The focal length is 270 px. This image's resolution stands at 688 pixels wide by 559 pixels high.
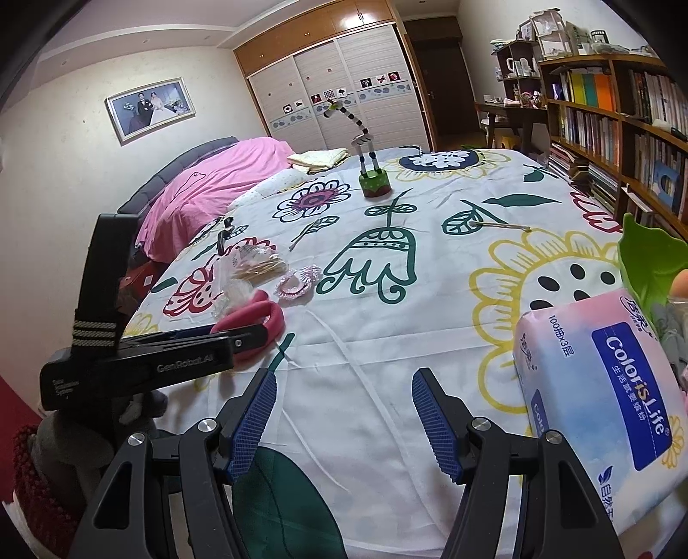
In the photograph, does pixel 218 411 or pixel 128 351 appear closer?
pixel 128 351

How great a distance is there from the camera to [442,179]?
1.180 ft

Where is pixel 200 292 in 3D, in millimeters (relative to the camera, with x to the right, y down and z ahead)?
(-205, -16, 336)

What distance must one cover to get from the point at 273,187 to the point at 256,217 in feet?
4.29

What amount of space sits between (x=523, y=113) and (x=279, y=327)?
73.52 inches

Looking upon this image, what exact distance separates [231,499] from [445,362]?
169 millimetres

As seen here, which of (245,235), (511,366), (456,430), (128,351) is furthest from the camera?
(245,235)

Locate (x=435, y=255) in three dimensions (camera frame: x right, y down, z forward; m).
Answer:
(0.084, -0.045, 0.237)

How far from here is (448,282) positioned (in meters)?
0.21

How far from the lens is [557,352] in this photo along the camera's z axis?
90mm

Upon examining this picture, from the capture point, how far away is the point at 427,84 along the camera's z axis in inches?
128.44

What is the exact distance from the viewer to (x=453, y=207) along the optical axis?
291 millimetres

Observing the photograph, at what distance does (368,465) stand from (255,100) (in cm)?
441.5

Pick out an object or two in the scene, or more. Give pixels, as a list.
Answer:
- tissue pack [602,387]

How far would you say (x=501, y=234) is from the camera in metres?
0.23

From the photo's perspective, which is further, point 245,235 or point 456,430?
point 245,235

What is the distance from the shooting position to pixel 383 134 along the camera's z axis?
3006mm

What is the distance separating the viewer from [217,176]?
155.8 centimetres
